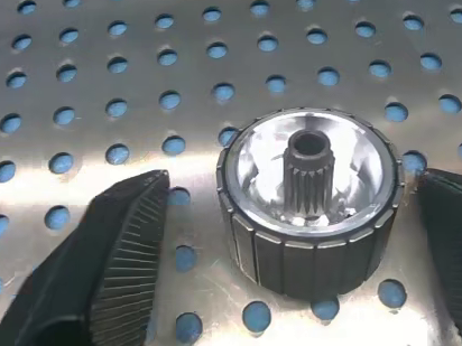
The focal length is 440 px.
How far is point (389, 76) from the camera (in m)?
0.13
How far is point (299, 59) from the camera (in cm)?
13.7
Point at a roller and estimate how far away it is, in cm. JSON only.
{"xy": [311, 200], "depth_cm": 8.8}
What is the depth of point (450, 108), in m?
0.13
